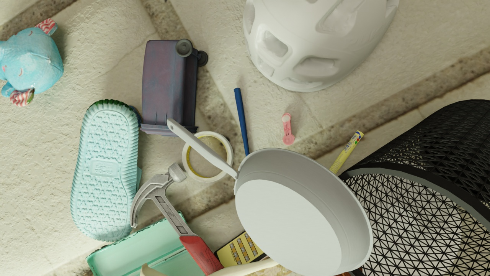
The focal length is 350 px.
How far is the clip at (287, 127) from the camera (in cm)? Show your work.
Edge pixels: (287, 112), (288, 145)
Actual size ≈ 5.7 cm
Size in pixels = √((288 − 287)² + (145 − 112)²) = 33 px
Distance from the camera = focal length × actual size ÷ size in pixels = 350 × 5.7 ÷ 33 = 60.5 cm
